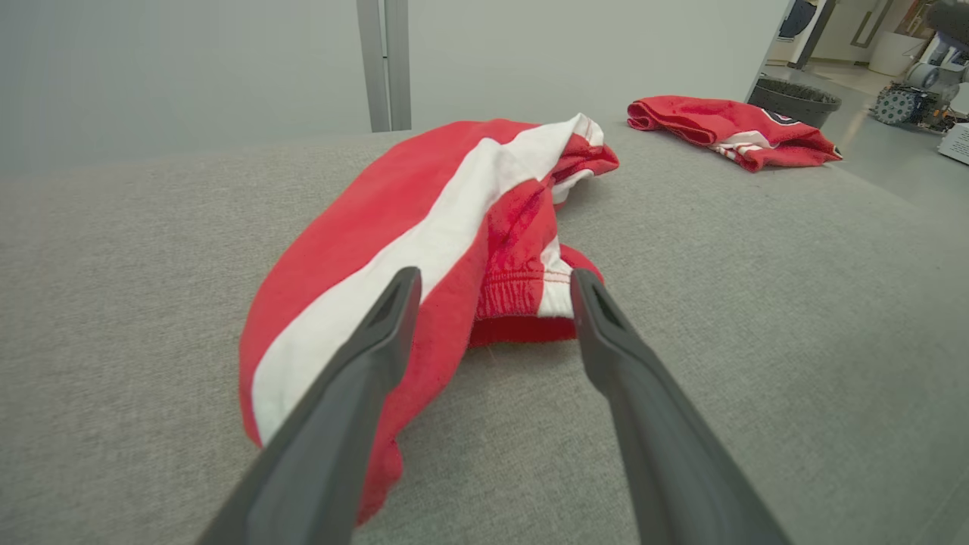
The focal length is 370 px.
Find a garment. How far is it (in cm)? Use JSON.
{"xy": [752, 135], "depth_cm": 39.9}
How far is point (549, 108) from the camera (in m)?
0.809
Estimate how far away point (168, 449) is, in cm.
13.6
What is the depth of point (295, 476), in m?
0.055
